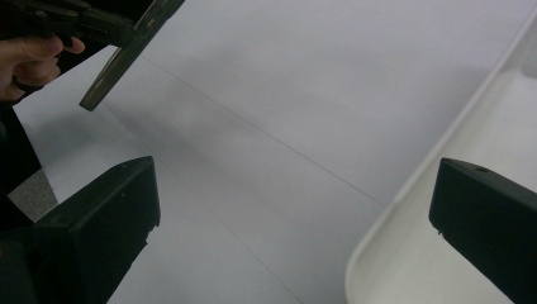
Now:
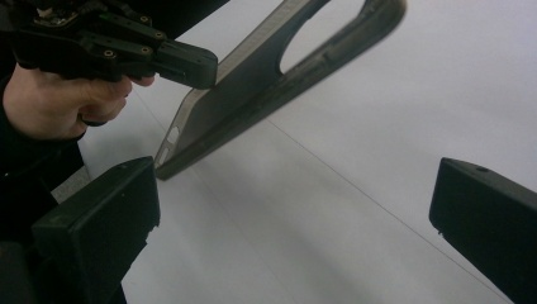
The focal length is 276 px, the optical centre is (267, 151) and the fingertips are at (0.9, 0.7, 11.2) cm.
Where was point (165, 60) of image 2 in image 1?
[89, 21]
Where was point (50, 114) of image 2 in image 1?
out of view
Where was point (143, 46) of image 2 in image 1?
[71, 10]
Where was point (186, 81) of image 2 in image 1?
[108, 38]
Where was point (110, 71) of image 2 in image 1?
[42, 28]
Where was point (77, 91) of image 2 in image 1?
[13, 48]
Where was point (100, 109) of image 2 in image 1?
[35, 71]
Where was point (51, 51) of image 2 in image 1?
out of view
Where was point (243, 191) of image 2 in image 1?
[178, 147]
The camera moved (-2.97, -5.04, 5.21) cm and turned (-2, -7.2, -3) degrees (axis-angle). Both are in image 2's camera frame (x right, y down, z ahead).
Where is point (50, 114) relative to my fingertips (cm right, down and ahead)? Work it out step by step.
Same point in image 1: out of view, so can't triangulate
Depth by eye ≈ 20.1 cm
Right of the camera ≈ -16.0 cm
Down from the camera ≈ -2.7 cm
From the fingertips = (right, down, depth) - fingertips = (-16.0, -2.7, 20.1) - (0.9, 0.7, 11.2) = (-16.9, -3.4, 8.9) cm
If I closed now, would that point be between the fingertips? no
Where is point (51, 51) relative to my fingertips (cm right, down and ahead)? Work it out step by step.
Same point in image 1: out of view, so can't triangulate
Depth by eye ≈ 16.9 cm
Right of the camera ≈ -13.4 cm
Down from the camera ≈ -6.2 cm
From the fingertips = (right, down, depth) - fingertips = (-13.4, -6.2, 16.9) - (0.9, 0.7, 11.2) = (-14.3, -6.9, 5.7) cm
If I closed now, would that point be between the fingertips? no
